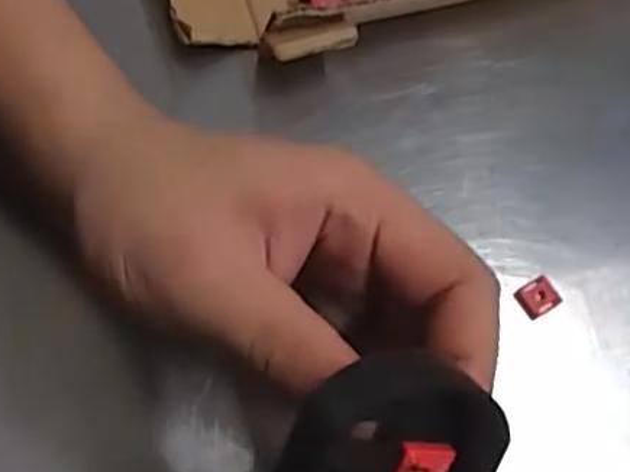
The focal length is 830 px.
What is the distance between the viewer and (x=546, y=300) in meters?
0.316

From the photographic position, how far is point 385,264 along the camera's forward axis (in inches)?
8.45

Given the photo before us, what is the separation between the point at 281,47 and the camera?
12.83 inches

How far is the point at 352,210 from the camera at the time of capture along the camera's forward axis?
21.5cm

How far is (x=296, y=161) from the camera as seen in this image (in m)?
0.222

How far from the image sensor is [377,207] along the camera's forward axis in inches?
8.44

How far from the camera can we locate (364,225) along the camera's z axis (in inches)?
8.44

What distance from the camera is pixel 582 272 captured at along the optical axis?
428mm

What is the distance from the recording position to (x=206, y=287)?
0.664ft
